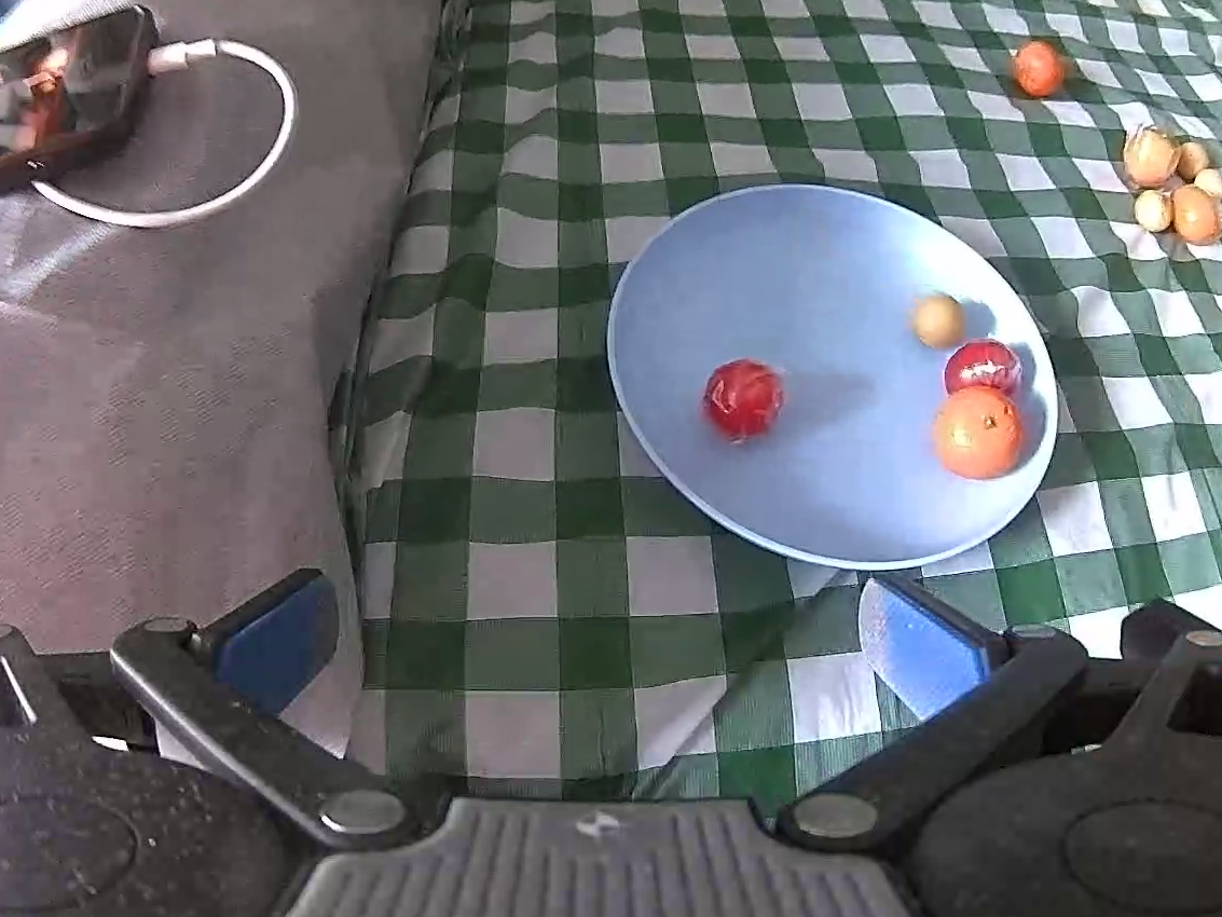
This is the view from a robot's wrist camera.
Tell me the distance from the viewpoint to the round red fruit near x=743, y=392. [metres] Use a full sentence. The estimated depth of the round red fruit near x=743, y=392 from the camera is 0.299 metres.
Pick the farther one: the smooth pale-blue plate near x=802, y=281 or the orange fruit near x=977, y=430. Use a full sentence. In terms of distance to the camera, between the smooth pale-blue plate near x=802, y=281 and the orange fruit near x=977, y=430 the larger belongs to the smooth pale-blue plate.
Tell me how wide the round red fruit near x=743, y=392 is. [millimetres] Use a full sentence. A grasp on the round red fruit near x=743, y=392 requires a jaw opening of about 30 millimetres.
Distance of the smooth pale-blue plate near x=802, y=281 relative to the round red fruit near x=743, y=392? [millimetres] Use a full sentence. As the crow flies, the round red fruit near x=743, y=392 to the smooth pale-blue plate near x=802, y=281 is 87 millimetres.
